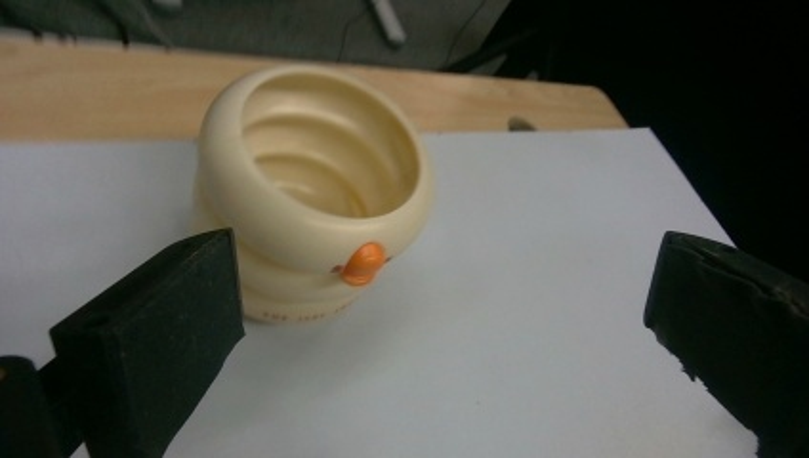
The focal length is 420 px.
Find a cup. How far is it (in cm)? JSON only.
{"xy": [313, 191], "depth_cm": 21.7}
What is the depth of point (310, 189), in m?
0.216
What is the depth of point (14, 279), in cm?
18.3
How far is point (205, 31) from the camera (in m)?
1.155
